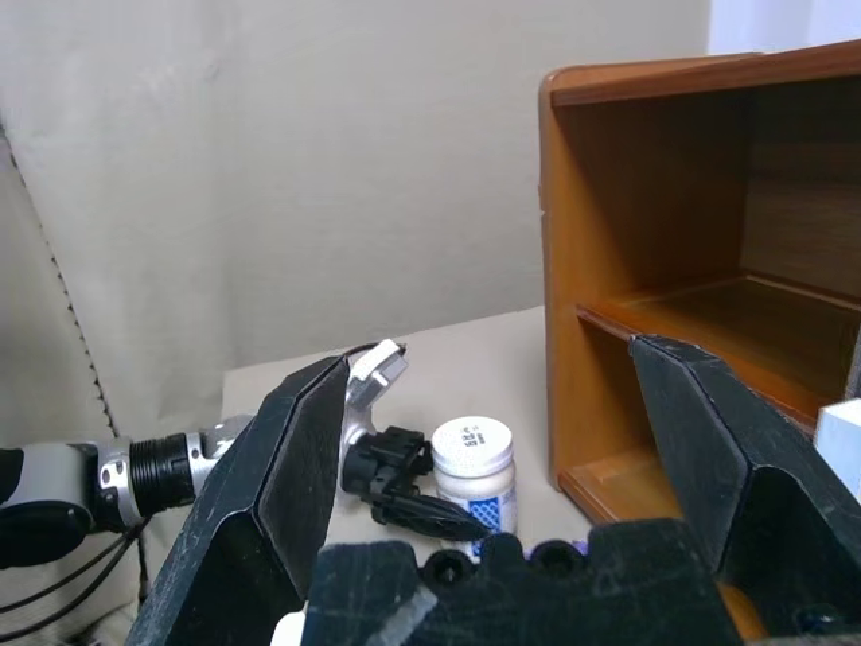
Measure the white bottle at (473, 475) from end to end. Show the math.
Actual size ≈ 6.9 cm
Endpoints: (471, 416), (475, 515)
Apparent size = √((475 − 471)² + (515 − 416)²) = 99 px
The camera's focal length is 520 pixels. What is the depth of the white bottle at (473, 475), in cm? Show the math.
Depth = focal length × actual size ÷ apparent size = 520 × 6.9 ÷ 99 = 36.2 cm
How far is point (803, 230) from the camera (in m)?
0.40
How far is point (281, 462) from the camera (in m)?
0.07
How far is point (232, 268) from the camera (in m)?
0.74
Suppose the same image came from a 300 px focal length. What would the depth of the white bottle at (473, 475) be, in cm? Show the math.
Depth = focal length × actual size ÷ apparent size = 300 × 6.9 ÷ 99 = 20.9 cm
